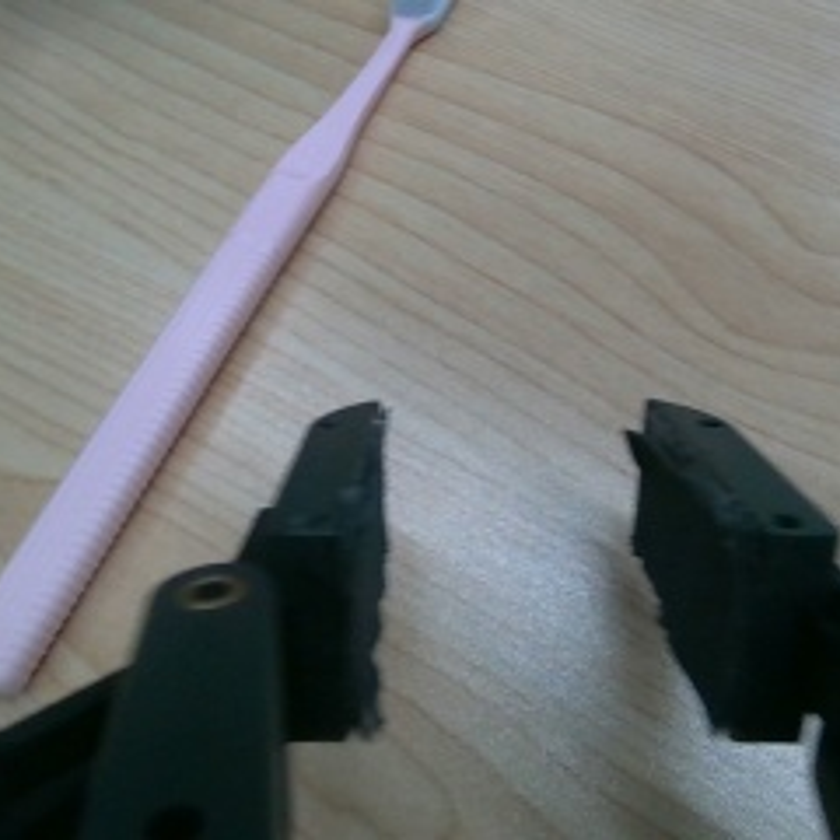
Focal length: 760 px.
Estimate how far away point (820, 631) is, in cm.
7.0
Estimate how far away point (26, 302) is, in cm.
15.1
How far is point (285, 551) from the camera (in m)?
0.070
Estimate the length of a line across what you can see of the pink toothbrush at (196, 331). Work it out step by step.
True size ≈ 1.2 cm
Endpoints: (174, 317), (226, 351)
Apparent size = √((226 - 174)² + (351 - 317)²) = 62 px
